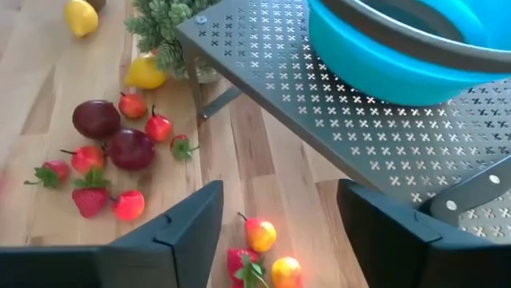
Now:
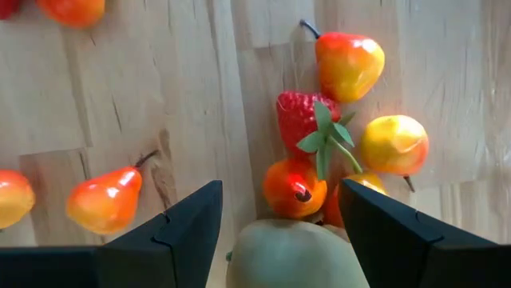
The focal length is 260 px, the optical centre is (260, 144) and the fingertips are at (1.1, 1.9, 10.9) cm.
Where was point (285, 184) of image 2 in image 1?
out of view
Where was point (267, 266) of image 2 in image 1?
out of view
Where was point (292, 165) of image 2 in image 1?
[234, 286]
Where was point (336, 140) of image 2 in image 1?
[254, 272]
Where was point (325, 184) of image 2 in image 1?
out of view
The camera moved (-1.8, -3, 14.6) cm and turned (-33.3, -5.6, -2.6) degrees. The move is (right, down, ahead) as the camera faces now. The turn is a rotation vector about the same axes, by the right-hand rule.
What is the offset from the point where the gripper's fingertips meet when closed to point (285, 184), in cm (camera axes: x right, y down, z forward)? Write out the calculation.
Match in image 1: out of view, so can't triangulate
Depth by eye ≈ 12.2 cm
Right of the camera = (x - centre x) * depth / focal length = (285 - 260) * 12.2 / 260 = 1.2 cm
Down from the camera = (y - centre y) * depth / focal length = (184 - 144) * 12.2 / 260 = 1.9 cm
From the fingertips = (right, down, depth) - fingertips = (1.2, 1.9, 12.2) - (1.1, 1.9, 10.9) = (0.1, 0.0, 1.3) cm
Between the fingers? maybe
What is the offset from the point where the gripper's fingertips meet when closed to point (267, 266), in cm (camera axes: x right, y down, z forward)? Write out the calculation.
Match in image 1: out of view, so can't triangulate
Depth by eye ≈ 10.6 cm
Right of the camera = (x - centre x) * depth / focal length = (267 - 260) * 10.6 / 260 = 0.3 cm
Down from the camera = (y - centre y) * depth / focal length = (266 - 144) * 10.6 / 260 = 5.0 cm
From the fingertips = (right, down, depth) - fingertips = (0.3, 5.0, 10.6) - (1.1, 1.9, 10.9) = (-0.8, 3.1, -0.3) cm
Between the fingers? no
